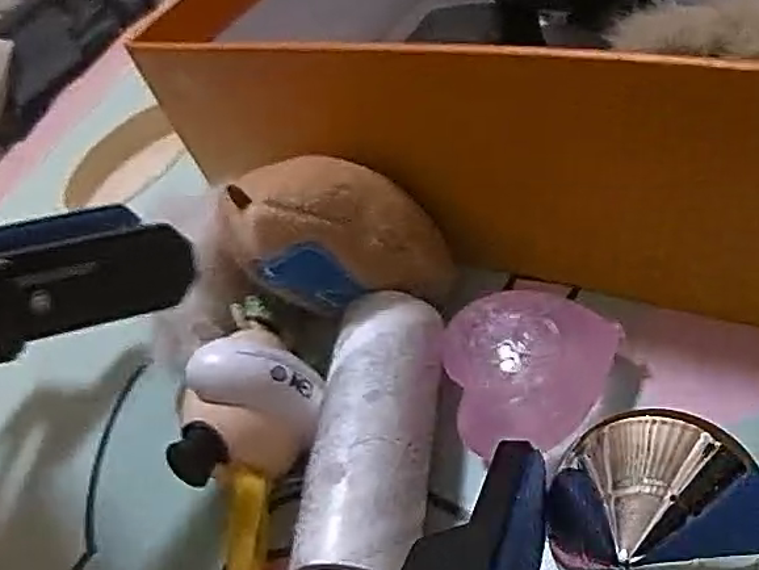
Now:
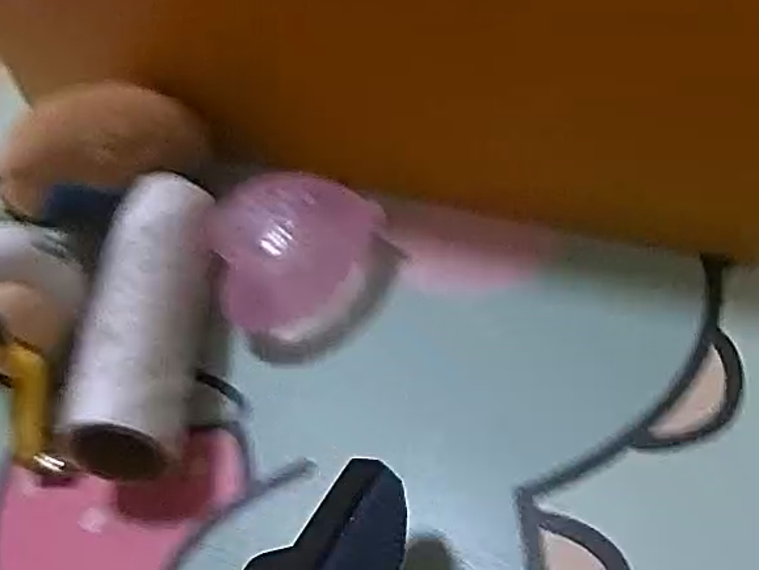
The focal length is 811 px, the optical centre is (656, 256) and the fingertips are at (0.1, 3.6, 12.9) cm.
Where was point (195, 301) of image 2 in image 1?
[425, 428]
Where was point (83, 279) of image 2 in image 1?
[311, 408]
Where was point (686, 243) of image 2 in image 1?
out of view
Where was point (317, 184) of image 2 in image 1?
[552, 302]
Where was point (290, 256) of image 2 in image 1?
[527, 380]
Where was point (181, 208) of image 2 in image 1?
[408, 328]
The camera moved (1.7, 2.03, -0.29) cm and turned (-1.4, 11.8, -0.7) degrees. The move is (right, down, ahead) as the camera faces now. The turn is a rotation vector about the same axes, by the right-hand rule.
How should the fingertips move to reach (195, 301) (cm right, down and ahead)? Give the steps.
Same point in image 1: (425, 428)
Lens distortion: noticeable, but triangulation still works here
Without the rotation = (425, 428) rotated by (1.4, -11.8, 0.7) degrees = (230, 417)
Shift in y = 417 - 301 = 116 px
Pixels from centre = 417 - 256 = 161 px
Depth = (focal length × move down - pixels from centre × move ahead) / shift = (811 × 2.03 - 161 × (-0.29)) / 116 = (1646.33 - (-46.69)) / 116 = 1693.02 / 116 = 14.6 cm
Right of the camera ≈ -9.4 cm
Down from the camera ≈ 0.9 cm
Offset = (right, down, depth) - fingertips = (-9.4, 0.9, 14.6) - (0.1, 3.6, 12.9) = (-9.5, -2.7, 1.7) cm
Would the fingertips close on that exact spot? no
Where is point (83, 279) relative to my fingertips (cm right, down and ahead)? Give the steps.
Same point in image 1: (311, 408)
Lens distortion: too large to triangulate
Estimated depth ≈ 14.0 cm
Right of the camera ≈ -12.1 cm
Down from the camera ≈ 0.5 cm
Offset = (right, down, depth) - fingertips = (-12.1, 0.5, 14.0) - (0.1, 3.6, 12.9) = (-12.2, -3.1, 1.1) cm
Would the fingertips close on that exact spot? no
